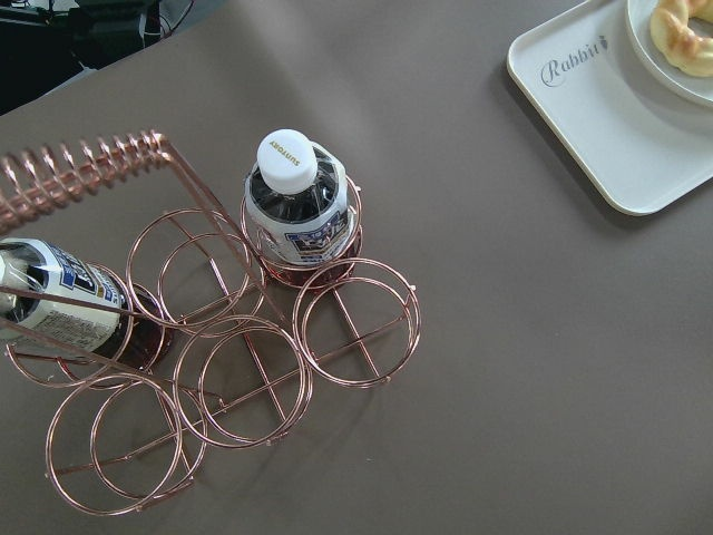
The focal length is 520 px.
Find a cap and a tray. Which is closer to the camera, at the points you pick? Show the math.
Cap: pixel (285, 153), depth ≈ 26.8 cm
Tray: pixel (637, 138), depth ≈ 50.6 cm
Comparison: 26.8 < 50.6
Closer to the camera: cap
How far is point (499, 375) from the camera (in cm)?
45.1
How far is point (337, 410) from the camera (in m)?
0.444
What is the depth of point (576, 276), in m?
0.472
